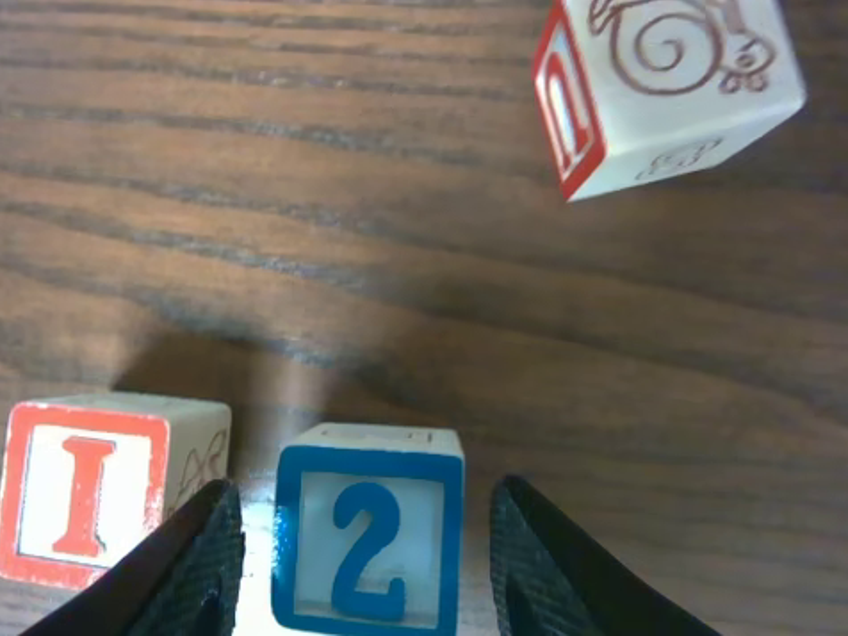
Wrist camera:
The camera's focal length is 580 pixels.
To line up with the cube at pixel (667, 68), should the gripper head left or head right?
Answer:
right
Tell me whether the cube at pixel (667, 68) needs to go down or up in the image to reach the block at pixel (369, 478).
Answer:
down
The block at pixel (369, 478) stays where it is. Does the cube at pixel (667, 68) need to be moved left or right to reach it?
Answer:
left
